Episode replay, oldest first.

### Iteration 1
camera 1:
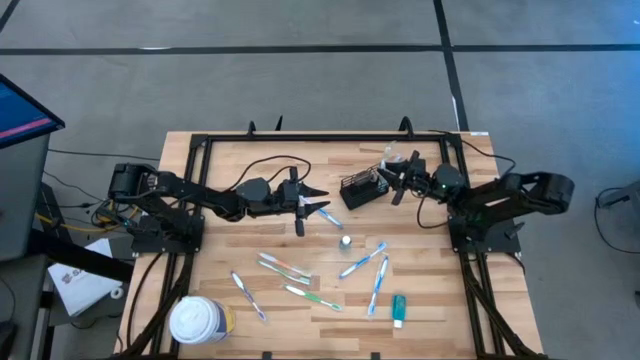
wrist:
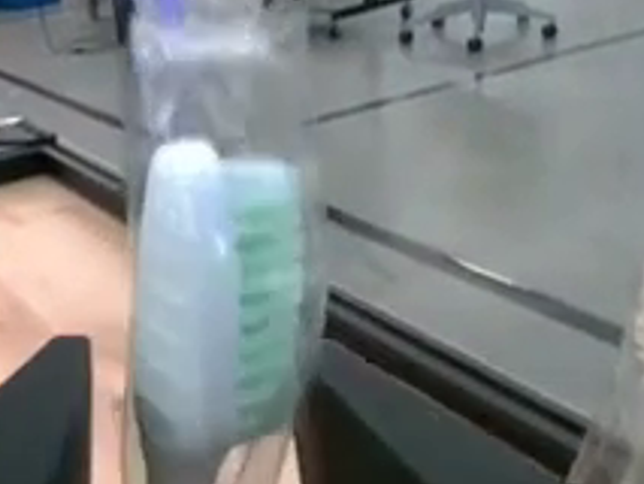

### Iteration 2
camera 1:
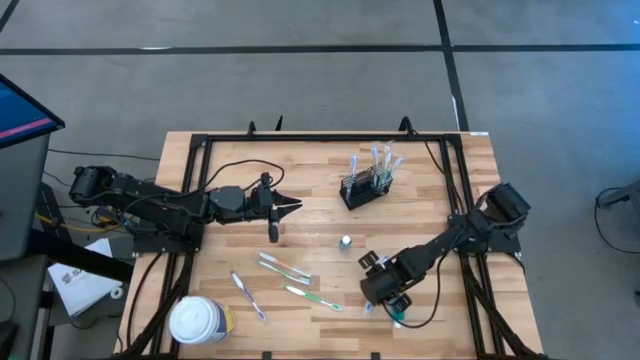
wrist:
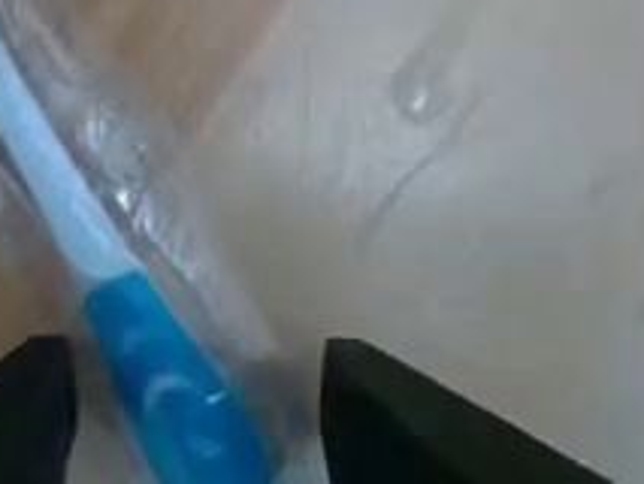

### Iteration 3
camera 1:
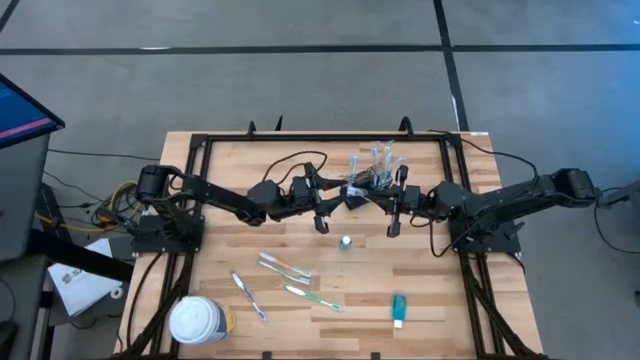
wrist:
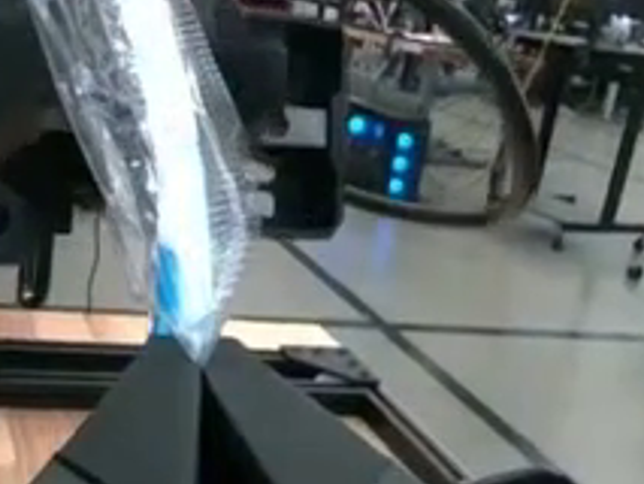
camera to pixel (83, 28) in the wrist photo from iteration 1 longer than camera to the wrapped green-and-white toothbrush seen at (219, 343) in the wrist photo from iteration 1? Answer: Yes.
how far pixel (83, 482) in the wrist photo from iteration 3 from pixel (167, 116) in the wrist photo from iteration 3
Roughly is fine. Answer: 2 in.
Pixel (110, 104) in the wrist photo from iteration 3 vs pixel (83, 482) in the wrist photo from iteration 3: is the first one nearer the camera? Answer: No.
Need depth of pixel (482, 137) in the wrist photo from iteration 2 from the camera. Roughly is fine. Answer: 4 in.
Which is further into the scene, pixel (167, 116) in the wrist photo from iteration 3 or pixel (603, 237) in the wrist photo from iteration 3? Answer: Pixel (603, 237) in the wrist photo from iteration 3.
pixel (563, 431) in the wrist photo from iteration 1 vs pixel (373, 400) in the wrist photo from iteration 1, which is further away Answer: Pixel (563, 431) in the wrist photo from iteration 1.
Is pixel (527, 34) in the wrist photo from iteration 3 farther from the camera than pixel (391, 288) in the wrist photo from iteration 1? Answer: Yes.
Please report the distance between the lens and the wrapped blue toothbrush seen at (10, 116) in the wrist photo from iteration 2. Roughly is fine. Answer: 3 in.
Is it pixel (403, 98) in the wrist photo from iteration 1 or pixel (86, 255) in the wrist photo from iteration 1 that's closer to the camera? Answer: Pixel (86, 255) in the wrist photo from iteration 1.
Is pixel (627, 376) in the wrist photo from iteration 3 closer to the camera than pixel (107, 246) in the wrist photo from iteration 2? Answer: No.
